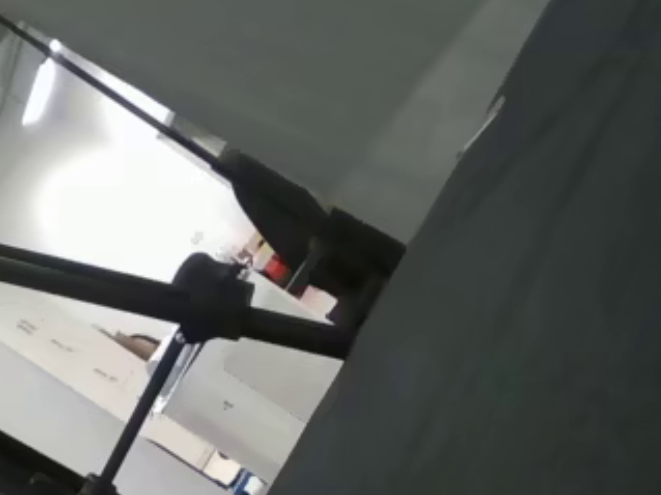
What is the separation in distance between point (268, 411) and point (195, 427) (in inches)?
7.08

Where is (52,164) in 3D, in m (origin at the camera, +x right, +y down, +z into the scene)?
(-1.498, -0.449, 6.803)

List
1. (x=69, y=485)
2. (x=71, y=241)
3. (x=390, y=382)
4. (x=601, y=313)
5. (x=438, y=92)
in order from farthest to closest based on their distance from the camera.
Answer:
(x=71, y=241), (x=438, y=92), (x=69, y=485), (x=390, y=382), (x=601, y=313)

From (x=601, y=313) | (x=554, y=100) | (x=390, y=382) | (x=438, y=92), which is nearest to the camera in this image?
(x=601, y=313)

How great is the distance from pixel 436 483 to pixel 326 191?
1953 mm

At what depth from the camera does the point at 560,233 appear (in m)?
0.392

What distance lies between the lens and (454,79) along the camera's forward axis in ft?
6.454

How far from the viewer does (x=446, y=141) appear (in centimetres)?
206.7

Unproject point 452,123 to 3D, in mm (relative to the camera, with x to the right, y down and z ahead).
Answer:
(192, -196, 2030)

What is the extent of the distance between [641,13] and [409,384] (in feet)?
0.570

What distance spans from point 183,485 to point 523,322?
273.2 centimetres

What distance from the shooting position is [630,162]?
1.200 feet

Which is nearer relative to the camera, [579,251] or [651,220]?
[651,220]

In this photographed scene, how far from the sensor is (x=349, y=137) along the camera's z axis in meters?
2.151

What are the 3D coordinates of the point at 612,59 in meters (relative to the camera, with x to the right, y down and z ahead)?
(0.108, -0.072, 0.502)

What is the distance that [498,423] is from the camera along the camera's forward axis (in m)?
0.317

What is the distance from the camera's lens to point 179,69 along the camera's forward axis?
2.189 meters

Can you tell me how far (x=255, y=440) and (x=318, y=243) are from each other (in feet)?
2.618

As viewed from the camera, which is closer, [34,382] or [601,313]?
[601,313]

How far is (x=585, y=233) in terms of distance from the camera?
361mm

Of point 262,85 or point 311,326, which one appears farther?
point 262,85

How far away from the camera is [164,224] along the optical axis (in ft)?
22.070

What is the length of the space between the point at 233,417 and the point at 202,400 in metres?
0.072
